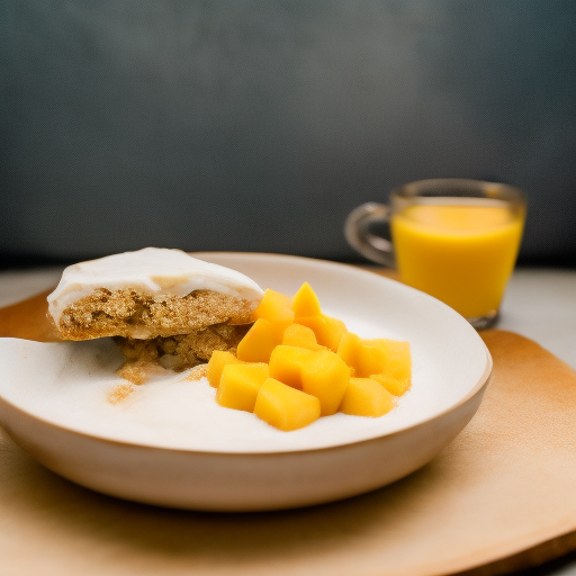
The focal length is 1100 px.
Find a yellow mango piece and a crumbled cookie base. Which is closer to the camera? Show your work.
Yellow mango piece: at (286, 406), depth ≈ 42.7 cm
Crumbled cookie base: at (149, 313), depth ≈ 48.3 cm
Depths: 42.7 < 48.3
Answer: yellow mango piece
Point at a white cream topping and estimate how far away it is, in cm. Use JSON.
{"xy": [149, 277], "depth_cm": 47.9}
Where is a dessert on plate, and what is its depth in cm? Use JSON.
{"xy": [156, 306], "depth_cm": 48.0}
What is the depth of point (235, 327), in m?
0.509
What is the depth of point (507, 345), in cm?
55.8
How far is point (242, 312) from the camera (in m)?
0.495
